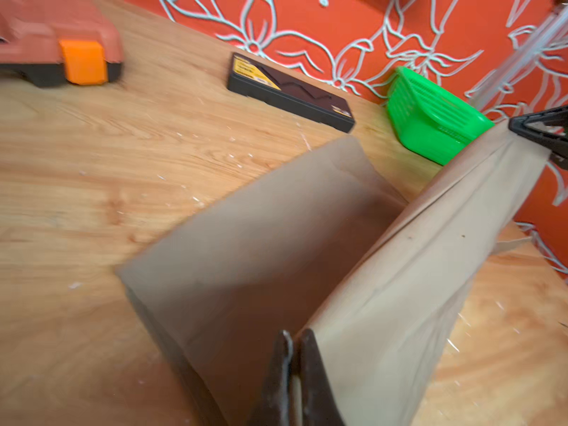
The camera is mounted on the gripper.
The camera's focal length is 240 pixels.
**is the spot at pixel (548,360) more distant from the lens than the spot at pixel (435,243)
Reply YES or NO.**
YES

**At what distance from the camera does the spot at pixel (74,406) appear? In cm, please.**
13.8

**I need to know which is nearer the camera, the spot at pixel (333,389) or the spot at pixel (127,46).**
spot at pixel (333,389)

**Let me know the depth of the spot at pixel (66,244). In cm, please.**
18.2

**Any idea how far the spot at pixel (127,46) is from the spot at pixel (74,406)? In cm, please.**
40.3

